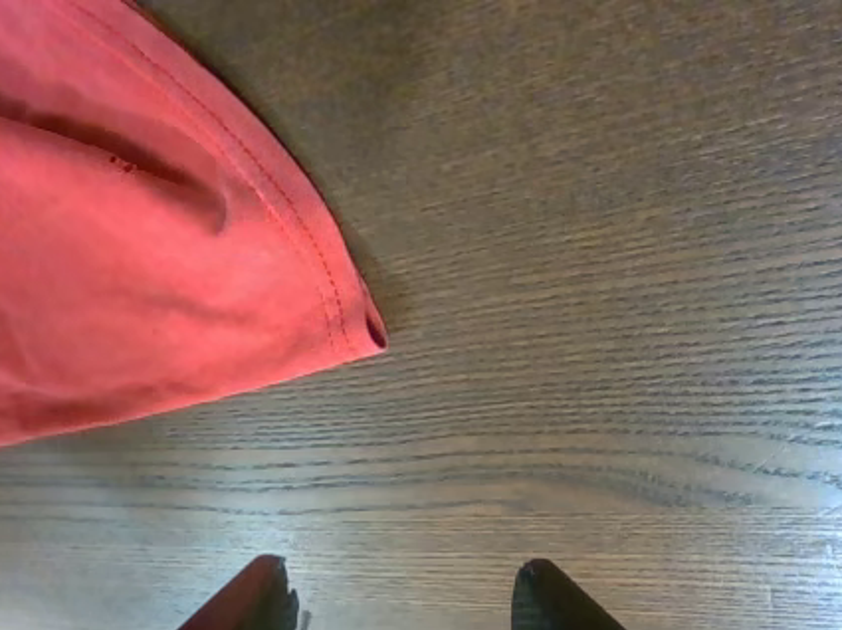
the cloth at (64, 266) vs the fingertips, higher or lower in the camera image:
higher
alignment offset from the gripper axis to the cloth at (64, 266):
left: 11.9 centimeters / up: 0.6 centimeters
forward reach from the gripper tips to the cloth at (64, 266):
14.4 centimeters
